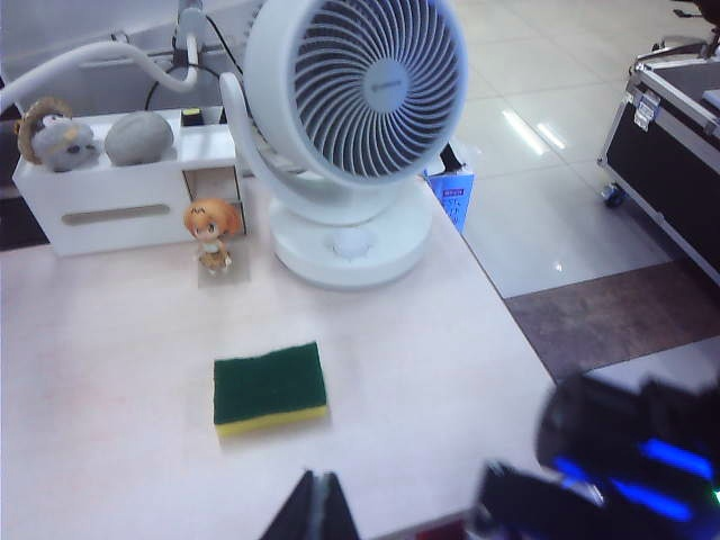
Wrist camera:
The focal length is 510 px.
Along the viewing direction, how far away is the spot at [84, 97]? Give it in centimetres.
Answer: 67.8 centimetres.
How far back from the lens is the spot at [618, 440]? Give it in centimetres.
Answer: 26.6 centimetres.
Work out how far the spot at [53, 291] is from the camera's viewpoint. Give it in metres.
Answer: 0.598 metres.
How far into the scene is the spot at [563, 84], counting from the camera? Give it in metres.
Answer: 2.656 metres.
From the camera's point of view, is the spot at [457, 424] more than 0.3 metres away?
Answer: Yes.
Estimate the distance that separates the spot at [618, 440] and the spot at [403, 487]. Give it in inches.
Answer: 9.2 inches.
